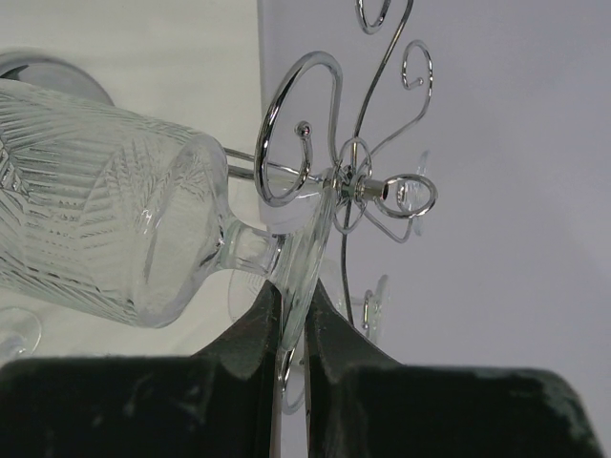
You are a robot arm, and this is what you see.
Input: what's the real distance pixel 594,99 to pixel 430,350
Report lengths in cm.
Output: About 48.5 cm.
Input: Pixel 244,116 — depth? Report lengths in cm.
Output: About 61.6 cm.
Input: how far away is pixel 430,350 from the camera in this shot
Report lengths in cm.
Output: About 71.8 cm.
